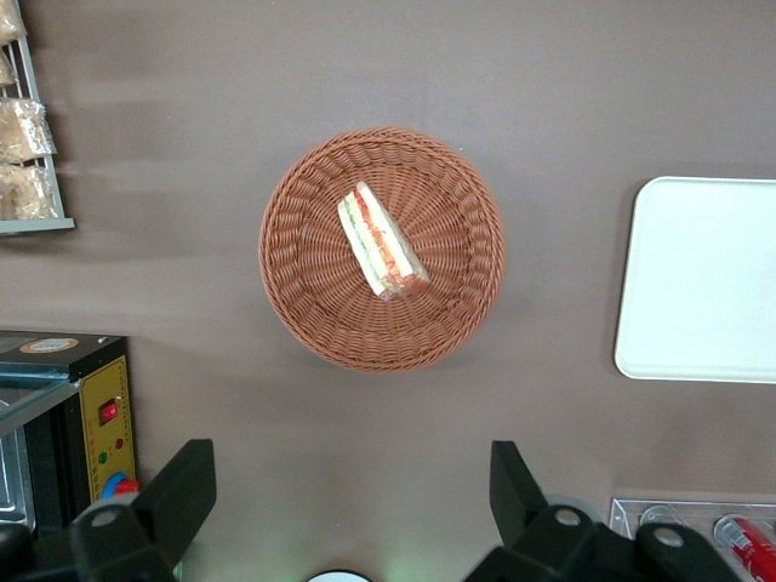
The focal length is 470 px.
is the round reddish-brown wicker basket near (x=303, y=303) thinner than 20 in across Yes.
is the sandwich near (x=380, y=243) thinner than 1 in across No.
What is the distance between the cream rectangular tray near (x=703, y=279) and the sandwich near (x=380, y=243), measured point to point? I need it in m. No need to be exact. 0.43
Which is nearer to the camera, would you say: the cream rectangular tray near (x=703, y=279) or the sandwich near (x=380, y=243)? sandwich
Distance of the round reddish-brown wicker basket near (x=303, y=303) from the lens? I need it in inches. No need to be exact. 24
